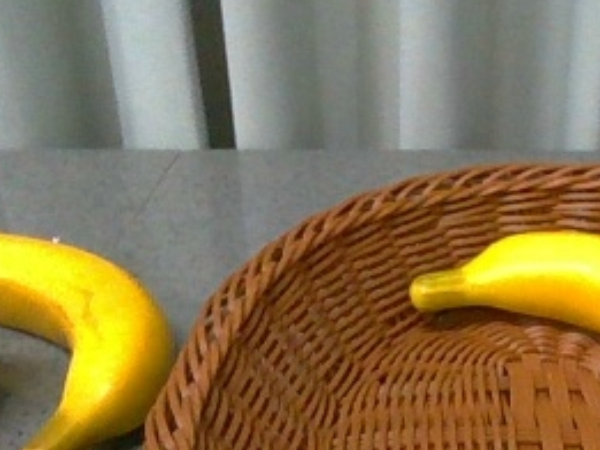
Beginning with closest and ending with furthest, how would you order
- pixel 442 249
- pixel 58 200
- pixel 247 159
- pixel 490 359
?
pixel 490 359 < pixel 442 249 < pixel 58 200 < pixel 247 159

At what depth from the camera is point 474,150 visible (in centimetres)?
64.5

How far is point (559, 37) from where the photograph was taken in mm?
616

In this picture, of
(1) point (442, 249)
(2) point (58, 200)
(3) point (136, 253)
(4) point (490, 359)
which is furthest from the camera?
(2) point (58, 200)

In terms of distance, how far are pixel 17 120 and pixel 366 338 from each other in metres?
0.38

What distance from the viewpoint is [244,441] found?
0.955 ft

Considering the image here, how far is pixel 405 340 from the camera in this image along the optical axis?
0.39m

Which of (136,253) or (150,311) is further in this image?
(136,253)

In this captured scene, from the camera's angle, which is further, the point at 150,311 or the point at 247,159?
the point at 247,159

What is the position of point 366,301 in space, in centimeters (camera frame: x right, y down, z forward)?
(2.9, 3.3, 38.5)

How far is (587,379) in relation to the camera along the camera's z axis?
355mm

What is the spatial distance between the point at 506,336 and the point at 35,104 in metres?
0.41

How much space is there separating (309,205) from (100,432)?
24.7 centimetres

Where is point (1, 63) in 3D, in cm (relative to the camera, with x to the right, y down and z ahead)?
(-19.7, -10.7, 64.8)

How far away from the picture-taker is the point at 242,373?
12.13 inches

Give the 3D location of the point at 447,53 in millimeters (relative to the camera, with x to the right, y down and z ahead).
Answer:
(99, -114, 612)

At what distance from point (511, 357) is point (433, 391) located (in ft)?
0.13

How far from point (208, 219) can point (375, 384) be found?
8.34 inches

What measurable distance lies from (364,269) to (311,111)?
0.29m

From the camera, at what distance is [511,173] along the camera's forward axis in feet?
1.34

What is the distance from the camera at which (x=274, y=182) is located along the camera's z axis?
587 millimetres

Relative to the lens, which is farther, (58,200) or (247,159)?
(247,159)

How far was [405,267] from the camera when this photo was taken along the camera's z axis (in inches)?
15.64
